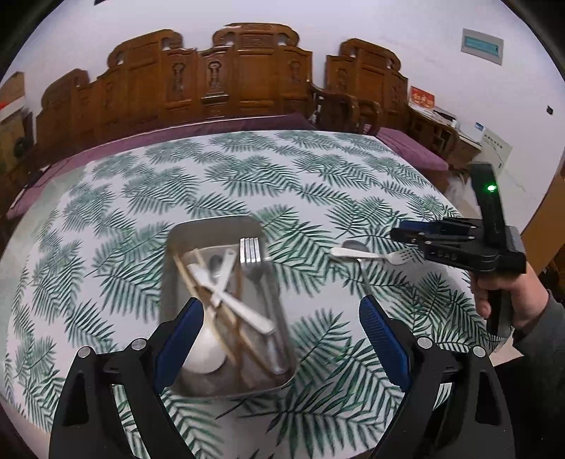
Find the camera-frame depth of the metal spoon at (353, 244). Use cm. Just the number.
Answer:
33.4
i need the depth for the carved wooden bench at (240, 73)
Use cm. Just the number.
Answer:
99.4
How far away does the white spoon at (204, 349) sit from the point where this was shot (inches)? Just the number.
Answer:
7.6
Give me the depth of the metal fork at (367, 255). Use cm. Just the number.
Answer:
31.7
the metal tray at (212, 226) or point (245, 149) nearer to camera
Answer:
metal tray at (212, 226)
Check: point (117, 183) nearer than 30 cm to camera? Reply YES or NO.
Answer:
NO
